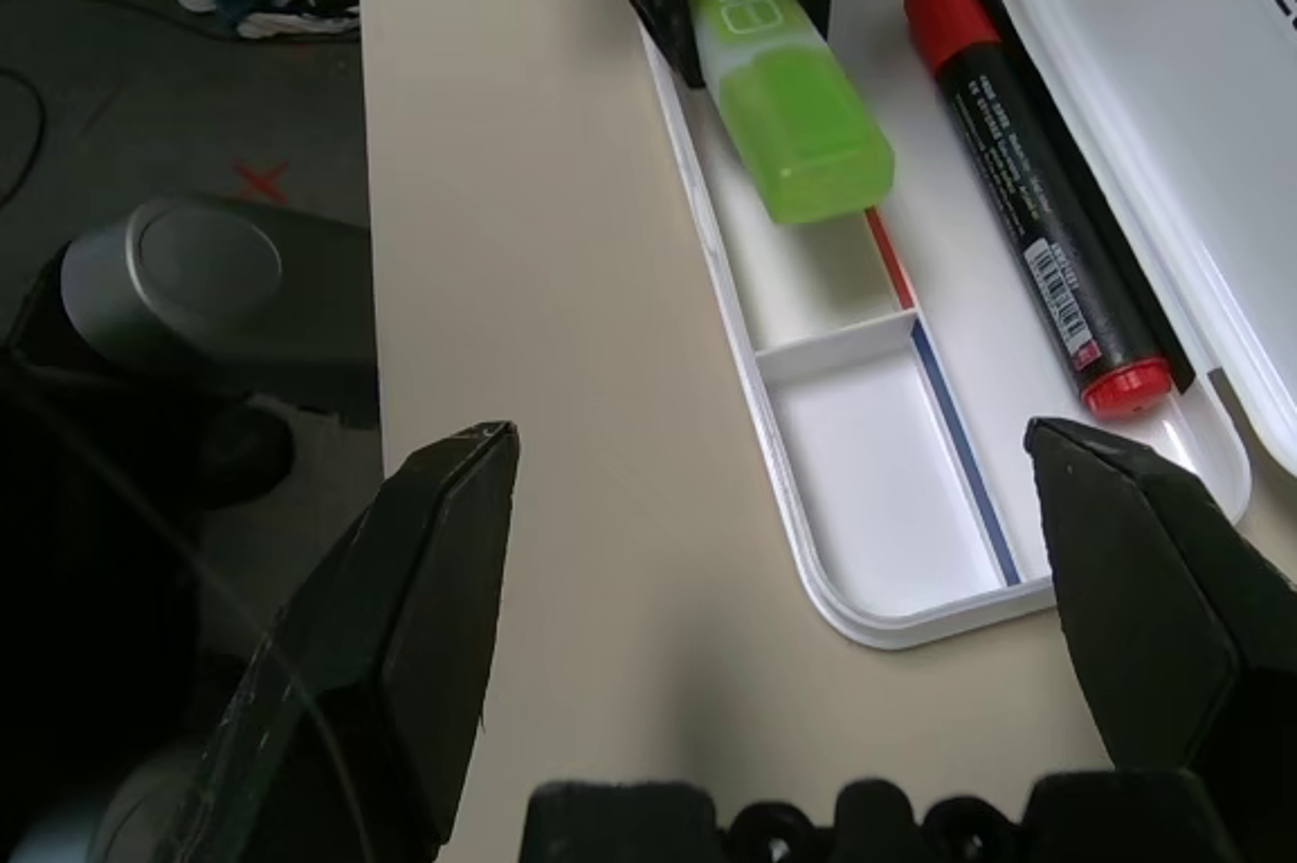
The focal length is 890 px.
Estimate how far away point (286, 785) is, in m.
0.070
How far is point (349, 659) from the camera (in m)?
0.077
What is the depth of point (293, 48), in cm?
129.8
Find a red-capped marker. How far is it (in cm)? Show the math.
Position in the image: (1116, 367)
Edges: (997, 208), (1065, 173)
Size in pixels = sqrt((1065 - 997)**2 + (208 - 173)**2) = 76 px
True size ~ 1.6 cm
Depth = focal length * true size / size in pixels = 890 * 1.6 / 76 = 18.7 cm
